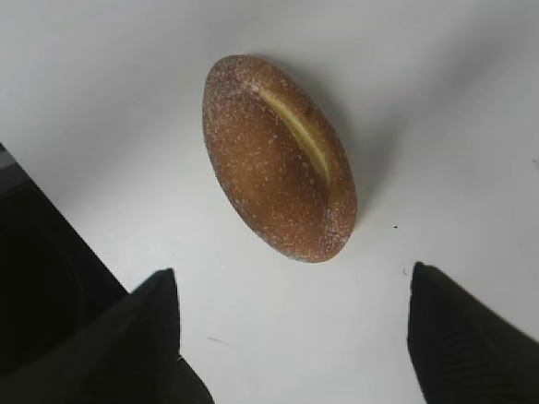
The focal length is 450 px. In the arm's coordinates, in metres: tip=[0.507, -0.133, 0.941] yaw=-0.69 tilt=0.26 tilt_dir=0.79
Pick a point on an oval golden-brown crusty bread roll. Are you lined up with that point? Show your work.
Oval golden-brown crusty bread roll: at (275, 151)
Where the gripper would land: (284, 223)
Offset right in the image ≈ -0.004 m
Offset up in the image ≈ 0.034 m
Image right, in the arm's axes = (cos(yaw), sin(yaw)) = (cos(-0.69), sin(-0.69)) = (0.771, -0.637)
Image up, in the arm's axes = (-sin(yaw), cos(yaw)) = (0.637, 0.771)
Move = offset right · image right + offset up · image up = -0.004 · (0.771, -0.637) + 0.034 · (0.637, 0.771) = (0.019, 0.029) m
Target = tip + move = (0.507, -0.133) + (0.019, 0.029) = (0.526, -0.104) m
Distance to move = √(0.019² + 0.029²) = 0.035 m
Lined up (within 0.02 m)? 0.035 ≥ 0.02, so no
